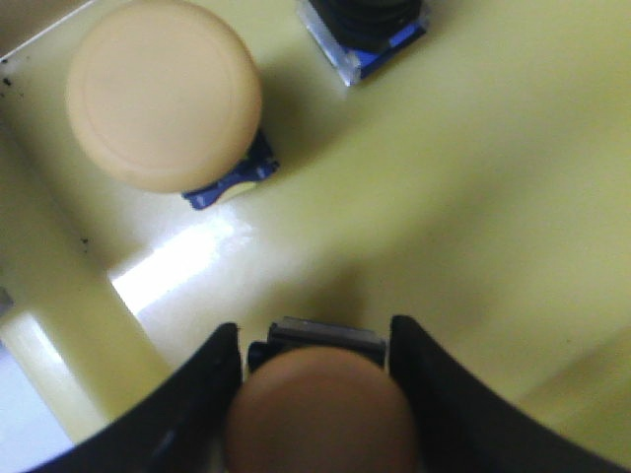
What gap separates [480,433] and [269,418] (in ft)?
0.122

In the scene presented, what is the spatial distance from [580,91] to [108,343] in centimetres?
18.6

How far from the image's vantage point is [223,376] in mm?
93

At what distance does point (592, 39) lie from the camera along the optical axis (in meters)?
0.176

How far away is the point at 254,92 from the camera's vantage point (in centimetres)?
10.1

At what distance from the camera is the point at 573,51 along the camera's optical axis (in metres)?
0.176

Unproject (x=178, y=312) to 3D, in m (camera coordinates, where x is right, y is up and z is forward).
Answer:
(-0.048, -0.032, 0.176)

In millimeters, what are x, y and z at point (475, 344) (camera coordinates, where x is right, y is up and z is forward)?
(60, -44, 179)

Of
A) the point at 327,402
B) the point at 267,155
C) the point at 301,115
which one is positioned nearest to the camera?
the point at 327,402

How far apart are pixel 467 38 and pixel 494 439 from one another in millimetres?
148

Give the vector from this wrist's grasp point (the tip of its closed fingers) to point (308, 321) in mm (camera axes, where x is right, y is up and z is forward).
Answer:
(-4, 5, 18)

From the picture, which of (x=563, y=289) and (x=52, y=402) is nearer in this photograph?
(x=52, y=402)

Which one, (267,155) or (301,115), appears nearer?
(267,155)

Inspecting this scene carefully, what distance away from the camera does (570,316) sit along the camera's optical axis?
0.179 meters

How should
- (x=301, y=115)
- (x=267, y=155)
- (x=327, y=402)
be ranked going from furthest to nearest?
(x=301, y=115), (x=267, y=155), (x=327, y=402)

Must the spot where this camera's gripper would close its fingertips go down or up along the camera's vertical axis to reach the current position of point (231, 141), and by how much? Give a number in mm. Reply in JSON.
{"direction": "up", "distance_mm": 49}

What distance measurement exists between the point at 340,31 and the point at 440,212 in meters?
0.074

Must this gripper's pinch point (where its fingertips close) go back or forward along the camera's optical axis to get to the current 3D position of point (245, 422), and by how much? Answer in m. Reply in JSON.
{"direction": "back", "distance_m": 0.027}

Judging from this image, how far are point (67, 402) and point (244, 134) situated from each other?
10.3cm

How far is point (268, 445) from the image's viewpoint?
87mm

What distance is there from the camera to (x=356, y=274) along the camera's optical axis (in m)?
0.177

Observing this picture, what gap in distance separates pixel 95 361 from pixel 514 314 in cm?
14.4

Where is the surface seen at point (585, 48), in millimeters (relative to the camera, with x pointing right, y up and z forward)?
(98, 63, 176)

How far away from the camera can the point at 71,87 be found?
0.099 metres

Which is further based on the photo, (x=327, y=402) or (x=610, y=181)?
(x=610, y=181)

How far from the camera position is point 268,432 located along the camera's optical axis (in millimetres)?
88

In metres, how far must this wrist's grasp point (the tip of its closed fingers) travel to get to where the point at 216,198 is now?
0.054
